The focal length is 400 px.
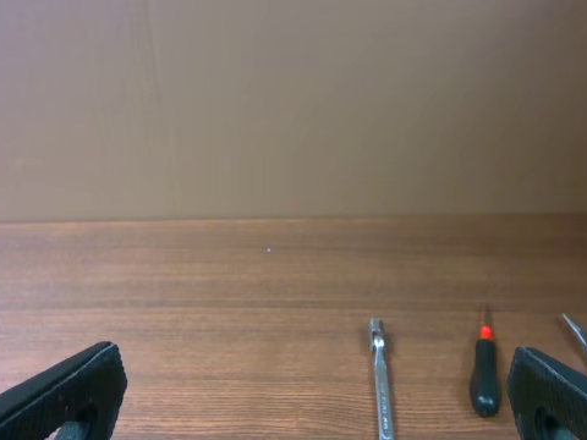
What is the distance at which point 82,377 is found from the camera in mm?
81

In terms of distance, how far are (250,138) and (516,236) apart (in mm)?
414

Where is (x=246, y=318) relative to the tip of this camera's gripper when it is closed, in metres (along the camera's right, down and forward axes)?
(-0.053, 0.067, 0.319)

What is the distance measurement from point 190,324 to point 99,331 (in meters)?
0.09

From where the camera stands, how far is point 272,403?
0.31 m

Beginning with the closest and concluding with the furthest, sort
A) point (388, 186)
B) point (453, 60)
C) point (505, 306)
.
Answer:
point (505, 306) → point (453, 60) → point (388, 186)

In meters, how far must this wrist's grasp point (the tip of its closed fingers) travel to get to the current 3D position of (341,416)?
0.24

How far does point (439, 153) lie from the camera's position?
1.933ft

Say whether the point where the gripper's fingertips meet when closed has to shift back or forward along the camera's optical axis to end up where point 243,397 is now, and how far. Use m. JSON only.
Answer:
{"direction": "forward", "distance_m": 0.228}

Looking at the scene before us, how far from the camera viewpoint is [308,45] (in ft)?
1.76

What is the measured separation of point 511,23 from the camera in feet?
1.67

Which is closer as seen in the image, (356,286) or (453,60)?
(356,286)

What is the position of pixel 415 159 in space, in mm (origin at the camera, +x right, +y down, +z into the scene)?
(187, -92, 596)

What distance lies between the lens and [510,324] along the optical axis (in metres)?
0.39

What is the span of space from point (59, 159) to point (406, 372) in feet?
1.91

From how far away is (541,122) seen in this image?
1.843 feet

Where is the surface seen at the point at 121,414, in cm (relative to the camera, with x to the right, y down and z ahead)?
(-13.3, 15.1, 31.4)

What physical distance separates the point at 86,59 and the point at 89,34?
33 mm

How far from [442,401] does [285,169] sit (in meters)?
0.40

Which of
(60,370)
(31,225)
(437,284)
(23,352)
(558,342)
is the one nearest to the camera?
(60,370)

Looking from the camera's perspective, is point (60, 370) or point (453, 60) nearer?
point (60, 370)

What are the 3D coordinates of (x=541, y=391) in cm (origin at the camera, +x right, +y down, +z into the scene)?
(5.2, 3.6, 7.9)

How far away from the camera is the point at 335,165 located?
606mm

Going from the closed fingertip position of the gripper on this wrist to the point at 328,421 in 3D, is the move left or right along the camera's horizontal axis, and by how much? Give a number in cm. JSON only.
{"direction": "right", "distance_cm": 2.2}

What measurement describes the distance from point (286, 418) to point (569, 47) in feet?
1.92

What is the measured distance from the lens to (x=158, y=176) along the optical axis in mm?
628

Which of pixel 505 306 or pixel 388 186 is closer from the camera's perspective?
pixel 505 306
